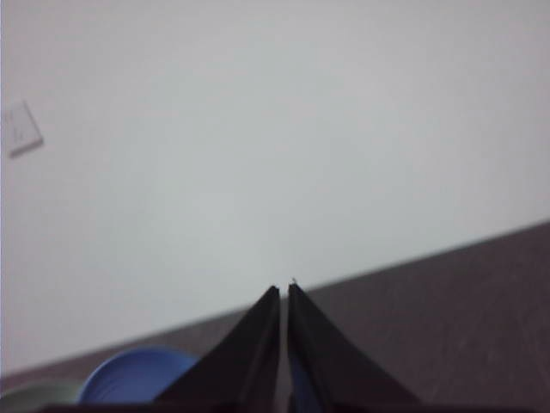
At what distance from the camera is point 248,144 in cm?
75.5

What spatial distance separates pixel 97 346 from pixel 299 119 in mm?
688

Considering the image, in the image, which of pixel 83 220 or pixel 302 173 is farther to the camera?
pixel 83 220

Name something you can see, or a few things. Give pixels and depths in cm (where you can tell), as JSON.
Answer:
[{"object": "blue plate", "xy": [138, 377]}, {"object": "green plate", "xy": [34, 393], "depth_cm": 41.1}]

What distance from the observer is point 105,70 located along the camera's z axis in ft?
2.50

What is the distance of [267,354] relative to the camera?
0.09 m

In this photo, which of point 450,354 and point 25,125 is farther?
point 25,125

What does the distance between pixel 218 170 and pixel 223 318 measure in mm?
305

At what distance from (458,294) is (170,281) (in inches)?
22.28

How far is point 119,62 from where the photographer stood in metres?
0.75

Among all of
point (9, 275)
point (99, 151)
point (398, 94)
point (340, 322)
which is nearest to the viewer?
point (340, 322)

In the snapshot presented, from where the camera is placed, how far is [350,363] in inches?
3.02

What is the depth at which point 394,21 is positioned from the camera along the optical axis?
68.0 cm

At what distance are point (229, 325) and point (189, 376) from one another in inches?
28.57

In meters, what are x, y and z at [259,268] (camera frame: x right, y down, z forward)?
(-0.047, 0.132, 0.806)

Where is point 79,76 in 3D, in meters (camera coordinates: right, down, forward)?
(-0.400, -0.255, 0.769)

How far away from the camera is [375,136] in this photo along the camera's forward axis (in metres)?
0.72

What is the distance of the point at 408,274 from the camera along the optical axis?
0.70 meters
